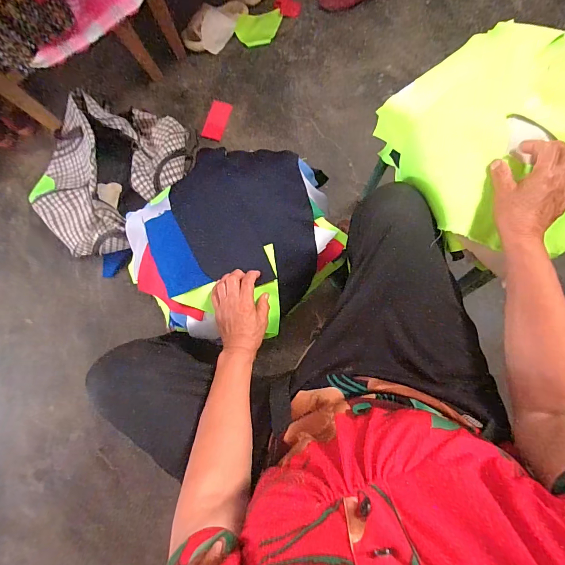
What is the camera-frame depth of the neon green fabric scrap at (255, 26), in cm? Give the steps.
Edge pixels: (234, 28), (279, 28)
Actual size across the line of sight ~ 13.8 cm
Apparent size = 279 - 234 = 45 px
Focal length ~ 330 px
Distance from the camera = focal length * actual size / apparent size = 330 * 13.8 / 45 = 101.2 cm
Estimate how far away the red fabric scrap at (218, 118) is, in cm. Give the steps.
Edge pixels: (223, 101), (210, 139)
Actual size across the line of sight ~ 12.4 cm
Apparent size = sqrt((223 - 210)**2 + (139 - 101)**2) = 40 px
Distance from the camera = focal length * actual size / apparent size = 330 * 12.4 / 40 = 102.3 cm
